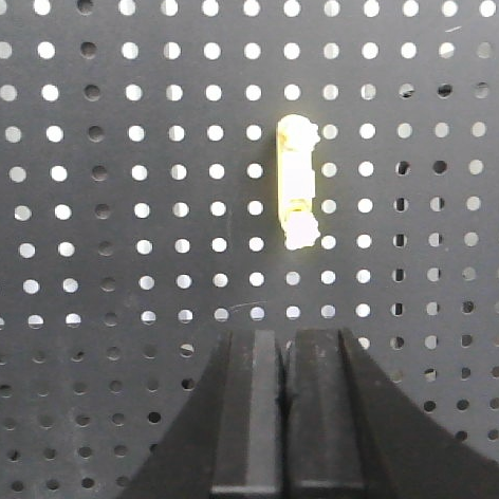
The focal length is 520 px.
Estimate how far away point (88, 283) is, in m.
0.224
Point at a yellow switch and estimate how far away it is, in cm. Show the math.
Position in the image: (297, 133)
Endpoints: (298, 115), (298, 247)
Span in pixels = 247 - 115 = 132 px
Physical span ≈ 5.3 cm
Distance = focal length × physical span / span in pixels = 520 × 5.3 / 132 = 20.9 cm
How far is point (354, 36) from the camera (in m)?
0.213
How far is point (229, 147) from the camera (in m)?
0.217
